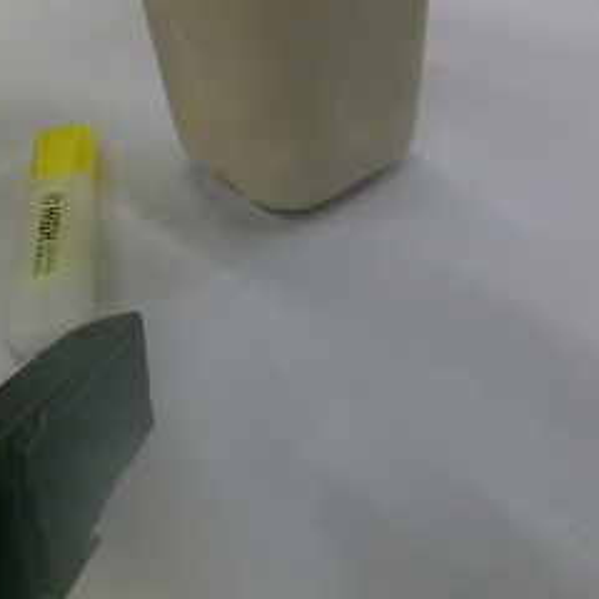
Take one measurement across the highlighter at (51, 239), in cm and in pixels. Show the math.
Real span ≈ 2.4 cm
Endpoints: (17, 239), (92, 241)
Span in the image = √((92 - 17)² + (241 - 239)²) = 75 px
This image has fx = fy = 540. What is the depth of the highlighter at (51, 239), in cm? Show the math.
Depth = focal length × real span / span in the image = 540 × 2.4 / 75 = 17.3 cm
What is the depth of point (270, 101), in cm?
16.6
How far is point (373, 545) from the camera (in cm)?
12.4
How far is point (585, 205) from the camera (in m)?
0.21
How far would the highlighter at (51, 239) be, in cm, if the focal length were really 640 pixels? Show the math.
Depth = focal length × real span / span in the image = 640 × 2.4 / 75 = 20.5 cm
